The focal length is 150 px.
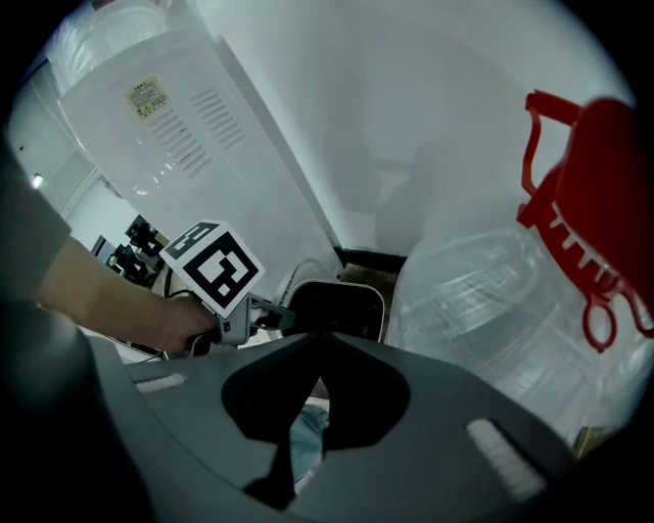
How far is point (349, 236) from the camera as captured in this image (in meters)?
0.476

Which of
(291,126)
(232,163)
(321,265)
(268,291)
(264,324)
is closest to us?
(264,324)

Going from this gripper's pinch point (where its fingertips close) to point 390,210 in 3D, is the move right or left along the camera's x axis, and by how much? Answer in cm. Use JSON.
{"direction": "right", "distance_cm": 15.1}

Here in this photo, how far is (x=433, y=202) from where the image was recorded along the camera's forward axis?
0.832ft

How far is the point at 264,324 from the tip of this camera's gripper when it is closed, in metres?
0.112

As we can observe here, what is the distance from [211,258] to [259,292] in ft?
0.840

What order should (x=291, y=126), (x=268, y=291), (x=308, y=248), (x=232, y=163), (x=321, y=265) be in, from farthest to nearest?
1. (x=321, y=265)
2. (x=308, y=248)
3. (x=268, y=291)
4. (x=291, y=126)
5. (x=232, y=163)

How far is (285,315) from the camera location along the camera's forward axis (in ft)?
0.699

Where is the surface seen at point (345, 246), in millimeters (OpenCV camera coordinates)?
(66, -49, 534)

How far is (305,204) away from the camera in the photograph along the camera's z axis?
0.381m

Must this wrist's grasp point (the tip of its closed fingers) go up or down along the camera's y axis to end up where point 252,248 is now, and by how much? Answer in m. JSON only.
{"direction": "up", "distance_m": 0.078}

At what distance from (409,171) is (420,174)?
0.068 feet

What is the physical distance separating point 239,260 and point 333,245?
425mm

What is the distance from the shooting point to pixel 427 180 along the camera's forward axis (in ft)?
0.746

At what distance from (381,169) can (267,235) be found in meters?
0.270

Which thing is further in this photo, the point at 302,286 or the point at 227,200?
the point at 302,286

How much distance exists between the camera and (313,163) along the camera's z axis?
1.043 ft

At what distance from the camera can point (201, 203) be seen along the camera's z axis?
0.660 ft

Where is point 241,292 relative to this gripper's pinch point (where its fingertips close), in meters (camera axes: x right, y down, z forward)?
(-0.074, -0.022, 0.028)

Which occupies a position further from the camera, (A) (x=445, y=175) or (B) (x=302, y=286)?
(B) (x=302, y=286)

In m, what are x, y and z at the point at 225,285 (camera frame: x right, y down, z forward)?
(-0.090, 0.022, 0.122)

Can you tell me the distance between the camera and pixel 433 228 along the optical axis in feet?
0.974

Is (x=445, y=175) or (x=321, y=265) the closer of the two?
(x=445, y=175)

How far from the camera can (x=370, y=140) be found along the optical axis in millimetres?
223

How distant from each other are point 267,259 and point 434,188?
0.375 metres

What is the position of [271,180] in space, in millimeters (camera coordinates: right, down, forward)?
(-114, -164, 285)

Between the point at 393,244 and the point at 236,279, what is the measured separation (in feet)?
1.275
